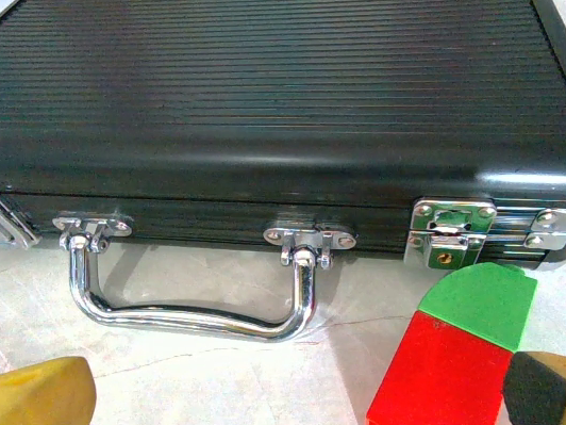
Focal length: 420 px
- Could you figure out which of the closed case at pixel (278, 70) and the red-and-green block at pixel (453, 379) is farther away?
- the closed case
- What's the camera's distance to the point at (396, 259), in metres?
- 0.171 m
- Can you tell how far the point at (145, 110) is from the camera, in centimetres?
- 16.6 cm
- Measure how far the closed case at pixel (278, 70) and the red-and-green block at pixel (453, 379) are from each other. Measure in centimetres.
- 13.0 cm
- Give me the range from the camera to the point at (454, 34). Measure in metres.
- 0.173 m
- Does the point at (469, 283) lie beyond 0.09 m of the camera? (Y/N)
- Y
